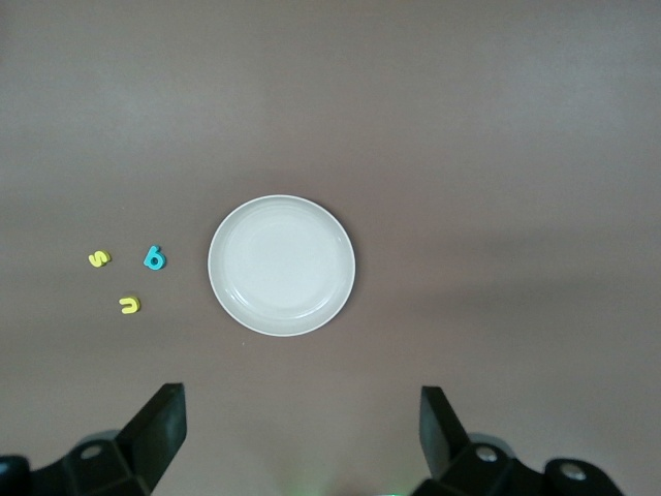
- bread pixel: not in frame
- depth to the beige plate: 56 centimetres
